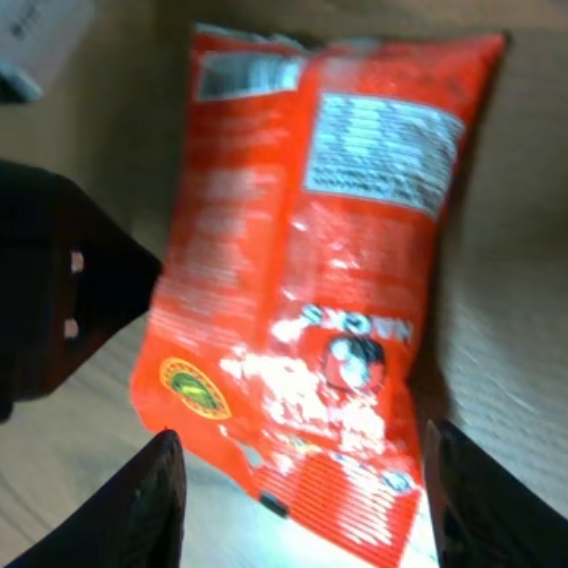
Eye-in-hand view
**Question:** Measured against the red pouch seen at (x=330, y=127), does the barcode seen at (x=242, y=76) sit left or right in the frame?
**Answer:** left

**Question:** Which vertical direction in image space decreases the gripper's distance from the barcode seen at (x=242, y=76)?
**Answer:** up

